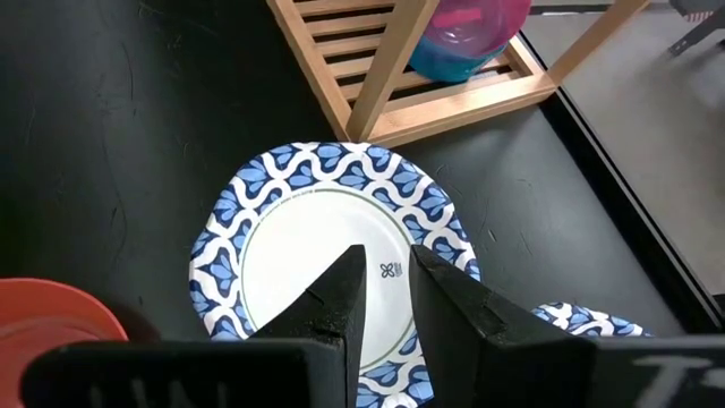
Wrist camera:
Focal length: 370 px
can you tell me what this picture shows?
a black gripper is over a patterned blue and white plate on a dark surface, with a wooden rack holding pink and blue dishes at the top and a reddish-orange dish at the left.

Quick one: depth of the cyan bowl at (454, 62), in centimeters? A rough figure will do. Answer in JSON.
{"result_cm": 34}

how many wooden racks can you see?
there is one wooden rack.

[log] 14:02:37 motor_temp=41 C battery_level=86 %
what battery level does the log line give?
86 %

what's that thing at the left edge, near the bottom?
it's a reddish-orange round dish that looks like a bowl.

